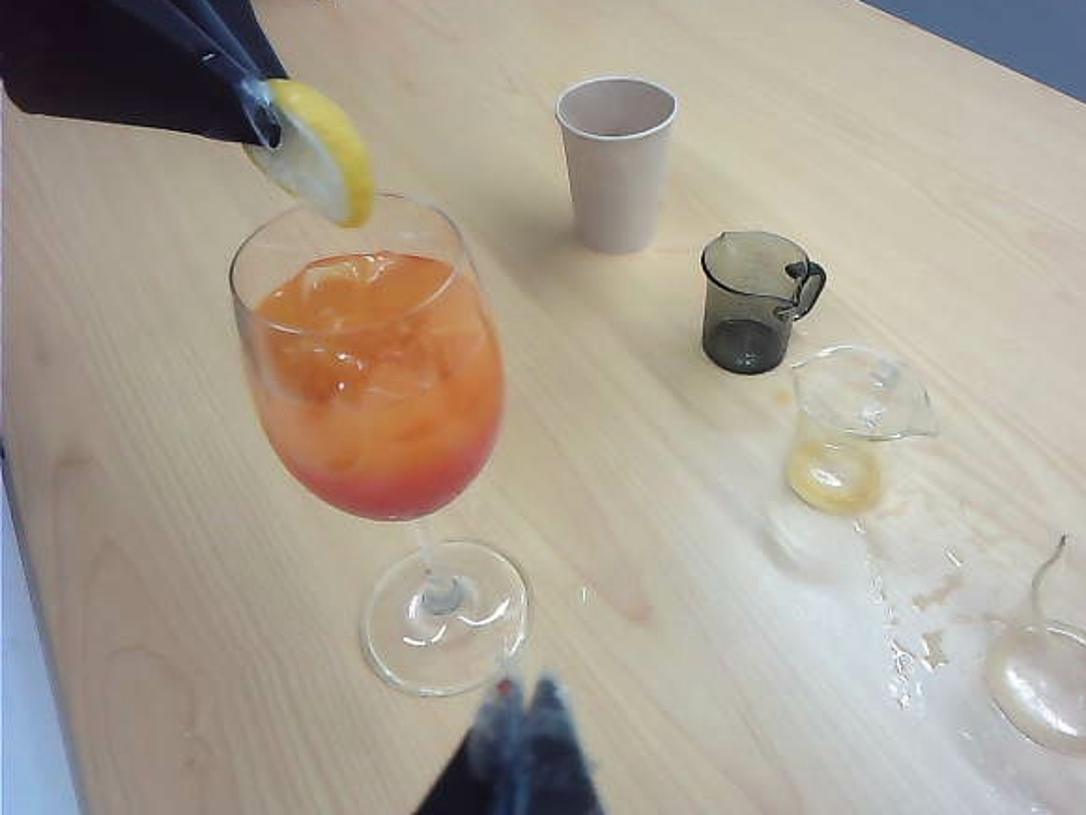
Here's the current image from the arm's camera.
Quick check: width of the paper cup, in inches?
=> 2.4 inches
